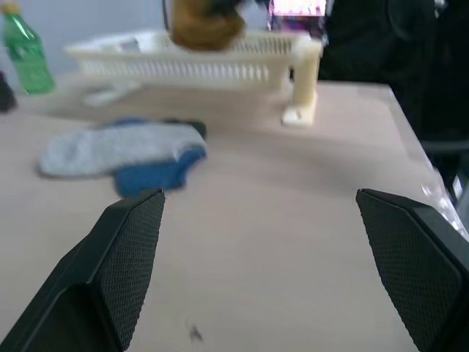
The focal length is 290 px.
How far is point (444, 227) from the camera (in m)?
0.067
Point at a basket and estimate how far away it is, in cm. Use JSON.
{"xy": [258, 62], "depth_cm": 35.8}
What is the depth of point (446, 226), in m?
0.067
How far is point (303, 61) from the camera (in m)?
0.417
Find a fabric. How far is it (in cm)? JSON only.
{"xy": [90, 152], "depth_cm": 32.4}
